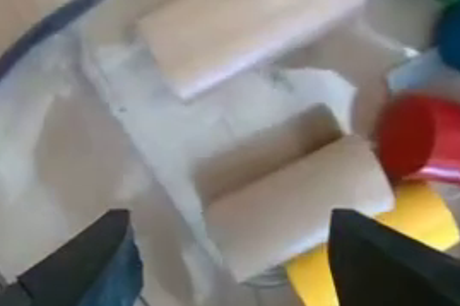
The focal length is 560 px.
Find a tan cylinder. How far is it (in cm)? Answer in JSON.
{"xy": [294, 192], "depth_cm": 19.9}
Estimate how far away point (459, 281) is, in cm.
7.4
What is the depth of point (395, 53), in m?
0.199
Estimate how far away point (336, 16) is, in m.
0.167
